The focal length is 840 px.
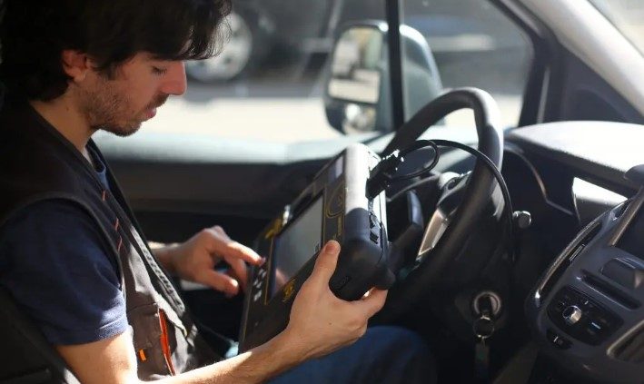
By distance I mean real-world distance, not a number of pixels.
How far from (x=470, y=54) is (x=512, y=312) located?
3023 mm

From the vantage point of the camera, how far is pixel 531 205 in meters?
1.64

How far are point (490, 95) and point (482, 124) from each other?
16 cm

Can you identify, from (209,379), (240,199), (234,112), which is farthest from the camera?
(234,112)

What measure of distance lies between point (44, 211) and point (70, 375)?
0.23m

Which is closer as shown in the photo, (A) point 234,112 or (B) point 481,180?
(B) point 481,180

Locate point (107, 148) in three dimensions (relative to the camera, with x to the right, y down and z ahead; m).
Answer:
(-0.60, -0.12, 2.35)

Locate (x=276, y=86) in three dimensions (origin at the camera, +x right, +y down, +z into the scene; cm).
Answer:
(-33, -76, 611)

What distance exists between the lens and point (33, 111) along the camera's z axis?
1304 millimetres

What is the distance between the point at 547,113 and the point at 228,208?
0.89 metres

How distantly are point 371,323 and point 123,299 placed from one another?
0.46 meters

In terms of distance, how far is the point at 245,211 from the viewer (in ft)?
7.65

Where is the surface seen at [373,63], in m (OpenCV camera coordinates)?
(0.15, -0.37, 2.44)

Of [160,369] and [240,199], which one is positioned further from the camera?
[240,199]

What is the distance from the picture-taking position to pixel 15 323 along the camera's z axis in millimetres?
1160

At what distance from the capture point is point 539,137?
5.48ft

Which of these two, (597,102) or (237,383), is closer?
(237,383)

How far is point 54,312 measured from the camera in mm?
1173

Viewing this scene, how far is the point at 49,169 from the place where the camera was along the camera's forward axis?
124cm

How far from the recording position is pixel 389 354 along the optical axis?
4.85ft

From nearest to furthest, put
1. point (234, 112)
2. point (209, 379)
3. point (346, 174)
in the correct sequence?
point (209, 379), point (346, 174), point (234, 112)

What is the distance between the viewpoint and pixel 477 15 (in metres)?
3.18

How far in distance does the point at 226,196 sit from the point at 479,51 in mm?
2471
